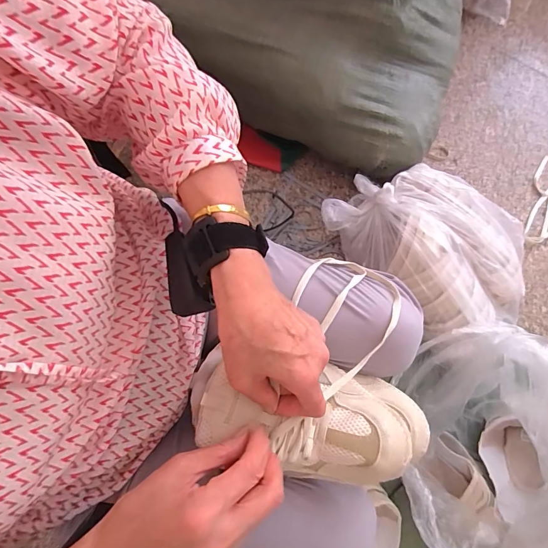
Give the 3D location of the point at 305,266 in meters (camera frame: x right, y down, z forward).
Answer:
(0.039, -0.006, 0.406)

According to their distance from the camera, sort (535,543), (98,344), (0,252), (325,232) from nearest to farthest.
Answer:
(0,252) < (98,344) < (535,543) < (325,232)

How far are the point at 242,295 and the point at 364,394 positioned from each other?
0.175m

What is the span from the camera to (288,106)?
709mm

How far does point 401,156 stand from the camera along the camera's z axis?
27.92 inches

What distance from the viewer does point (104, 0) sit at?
0.270 meters

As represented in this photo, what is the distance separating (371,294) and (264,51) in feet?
1.626

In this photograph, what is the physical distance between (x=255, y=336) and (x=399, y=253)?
17.74 inches

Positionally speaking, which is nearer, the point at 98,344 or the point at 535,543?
the point at 98,344

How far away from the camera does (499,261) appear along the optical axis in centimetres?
65.8

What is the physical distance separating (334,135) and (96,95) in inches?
20.29

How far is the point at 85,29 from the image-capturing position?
26.3 cm

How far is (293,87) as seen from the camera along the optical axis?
672 mm

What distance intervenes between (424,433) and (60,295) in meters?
0.337

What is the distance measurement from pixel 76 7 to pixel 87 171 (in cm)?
9.7

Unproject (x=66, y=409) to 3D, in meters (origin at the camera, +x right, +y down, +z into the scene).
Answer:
(-0.143, 0.097, 0.273)

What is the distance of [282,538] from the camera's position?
1.037 feet

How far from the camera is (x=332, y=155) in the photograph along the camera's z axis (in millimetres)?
781

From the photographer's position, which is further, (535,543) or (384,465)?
(535,543)

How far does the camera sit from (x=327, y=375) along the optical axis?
368 mm

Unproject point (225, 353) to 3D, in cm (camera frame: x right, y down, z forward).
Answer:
(-3.4, 6.2, 28.3)

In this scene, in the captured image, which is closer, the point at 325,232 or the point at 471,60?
the point at 325,232

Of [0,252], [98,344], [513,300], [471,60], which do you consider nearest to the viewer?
[0,252]
